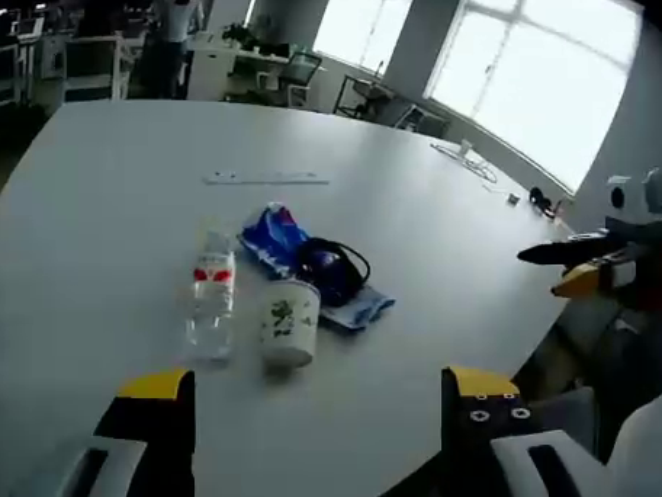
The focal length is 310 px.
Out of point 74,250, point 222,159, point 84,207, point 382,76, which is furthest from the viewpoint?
point 382,76

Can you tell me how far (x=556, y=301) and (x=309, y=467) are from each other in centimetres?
75.8

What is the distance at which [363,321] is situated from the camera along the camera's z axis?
378 millimetres

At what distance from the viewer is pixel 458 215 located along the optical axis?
0.835 metres

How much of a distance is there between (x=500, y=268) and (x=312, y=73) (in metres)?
2.823

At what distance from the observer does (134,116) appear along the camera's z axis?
0.700 meters

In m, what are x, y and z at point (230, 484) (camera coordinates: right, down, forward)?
(-0.085, 0.206, 0.198)

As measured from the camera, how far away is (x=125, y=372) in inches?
9.37

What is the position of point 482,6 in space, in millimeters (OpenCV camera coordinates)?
(1477, -2266, 1961)

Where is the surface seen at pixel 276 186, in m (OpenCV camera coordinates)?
(-0.112, -0.128, 0.620)

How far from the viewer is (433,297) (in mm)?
500

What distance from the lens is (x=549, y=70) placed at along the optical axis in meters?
1.713

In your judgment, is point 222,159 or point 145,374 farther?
point 222,159

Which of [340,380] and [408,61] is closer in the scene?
[340,380]

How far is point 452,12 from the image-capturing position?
2163mm

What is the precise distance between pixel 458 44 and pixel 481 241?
262.9 centimetres

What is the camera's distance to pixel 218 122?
2.693 ft

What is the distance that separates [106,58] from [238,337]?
6.855ft

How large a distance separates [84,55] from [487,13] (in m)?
3.273

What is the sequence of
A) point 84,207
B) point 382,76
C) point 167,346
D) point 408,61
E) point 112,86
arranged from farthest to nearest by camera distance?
point 382,76 → point 408,61 → point 112,86 → point 84,207 → point 167,346

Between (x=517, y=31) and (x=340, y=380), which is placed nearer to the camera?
(x=340, y=380)

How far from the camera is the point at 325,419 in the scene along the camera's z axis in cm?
28.1

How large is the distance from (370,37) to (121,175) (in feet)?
12.414
